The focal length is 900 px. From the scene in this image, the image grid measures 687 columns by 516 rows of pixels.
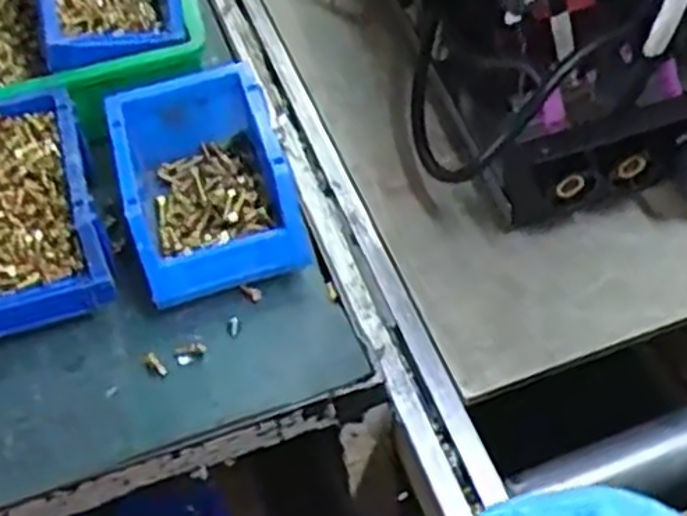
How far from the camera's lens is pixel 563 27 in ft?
2.125

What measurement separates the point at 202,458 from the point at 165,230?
16.3 cm

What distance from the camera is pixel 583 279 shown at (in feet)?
2.052

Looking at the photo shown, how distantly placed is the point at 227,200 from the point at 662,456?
1.111ft

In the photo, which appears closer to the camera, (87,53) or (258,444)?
(258,444)

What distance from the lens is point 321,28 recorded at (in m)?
0.857

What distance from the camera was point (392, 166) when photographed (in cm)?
70.0

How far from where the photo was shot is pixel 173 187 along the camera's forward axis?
66.8 cm

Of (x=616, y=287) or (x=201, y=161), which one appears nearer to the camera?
(x=616, y=287)

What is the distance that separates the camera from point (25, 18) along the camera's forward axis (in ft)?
2.471

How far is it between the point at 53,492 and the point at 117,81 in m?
0.295

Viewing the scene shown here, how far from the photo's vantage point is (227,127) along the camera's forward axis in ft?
2.251

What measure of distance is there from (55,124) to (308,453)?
295 mm

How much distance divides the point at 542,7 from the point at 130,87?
299 millimetres

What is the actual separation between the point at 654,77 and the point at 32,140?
1.403ft

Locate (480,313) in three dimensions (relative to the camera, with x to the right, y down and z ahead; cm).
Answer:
(9.5, 3.8, 62.1)

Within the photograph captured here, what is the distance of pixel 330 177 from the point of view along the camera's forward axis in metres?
0.696

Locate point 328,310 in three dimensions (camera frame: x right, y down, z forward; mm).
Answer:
(-10, 35, 605)

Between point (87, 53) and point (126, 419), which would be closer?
point (126, 419)

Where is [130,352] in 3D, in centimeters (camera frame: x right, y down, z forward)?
(-14.1, 6.2, 59.4)

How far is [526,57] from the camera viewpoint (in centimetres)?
66.9
